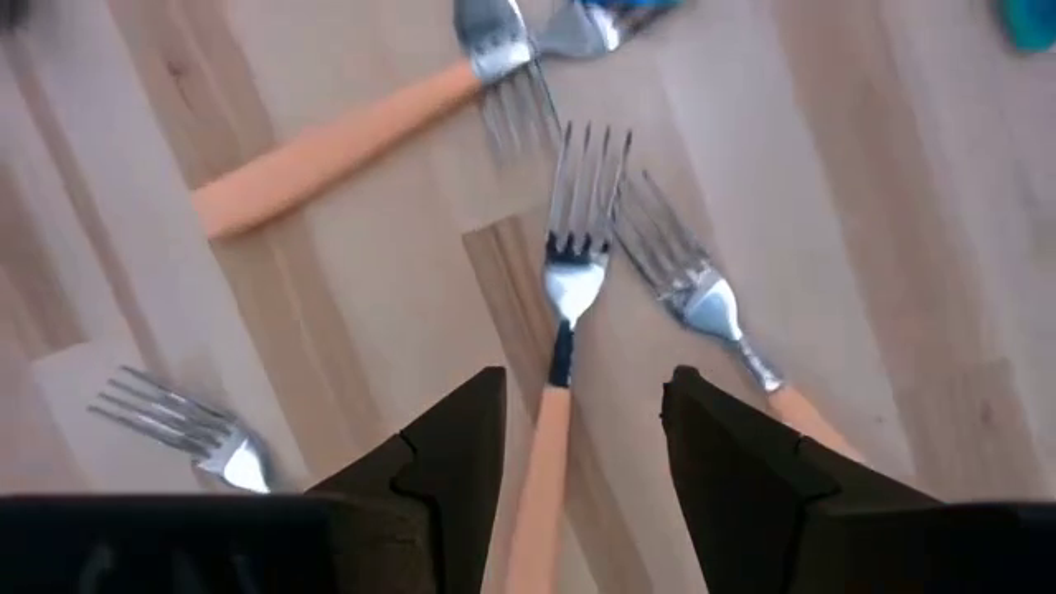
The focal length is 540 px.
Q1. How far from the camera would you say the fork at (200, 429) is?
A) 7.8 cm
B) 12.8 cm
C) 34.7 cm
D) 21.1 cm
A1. D

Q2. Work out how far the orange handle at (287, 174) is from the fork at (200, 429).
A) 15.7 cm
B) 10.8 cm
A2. B

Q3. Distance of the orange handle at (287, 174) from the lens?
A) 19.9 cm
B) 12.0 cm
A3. A

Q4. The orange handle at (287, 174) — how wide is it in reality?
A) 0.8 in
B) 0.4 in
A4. A

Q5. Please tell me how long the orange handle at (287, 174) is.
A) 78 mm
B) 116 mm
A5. B

